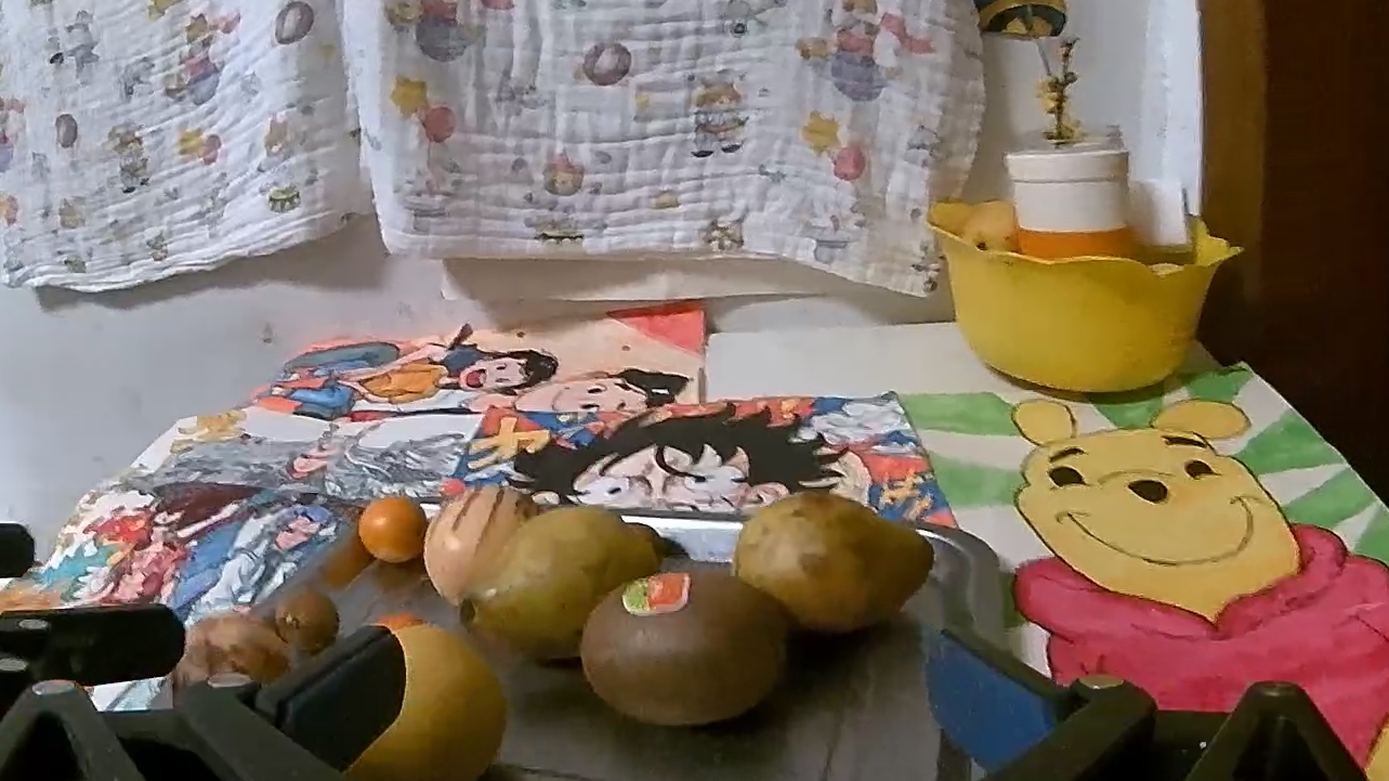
Distance to the camera of the yellow fruit at pixel (435,717), compared with the yellow bowl at pixel (1078,303): closer.
The horizontal direction the Pooh drawing at pixel (1199,548) must move in the image to reach the sticker at pixel (667,591) is left.
the depth move for the yellow bowl at pixel (1078,303) to reach the potato-like pear at pixel (828,560), relative to the camera, is closer
With the yellow bowl at pixel (1078,303) as reference, camera depth of the metal tray at pixel (882,759): closer.
